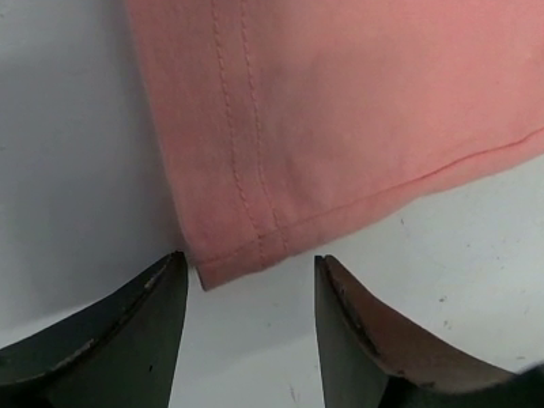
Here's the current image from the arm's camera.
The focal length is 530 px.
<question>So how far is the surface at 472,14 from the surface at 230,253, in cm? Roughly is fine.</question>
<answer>9 cm.</answer>
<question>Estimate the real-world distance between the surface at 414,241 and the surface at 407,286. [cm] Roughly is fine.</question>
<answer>2 cm.</answer>
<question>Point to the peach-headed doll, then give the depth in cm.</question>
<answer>The camera can't see the peach-headed doll from here.</answer>
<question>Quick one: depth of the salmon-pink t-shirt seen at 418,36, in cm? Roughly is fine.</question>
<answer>13 cm.</answer>
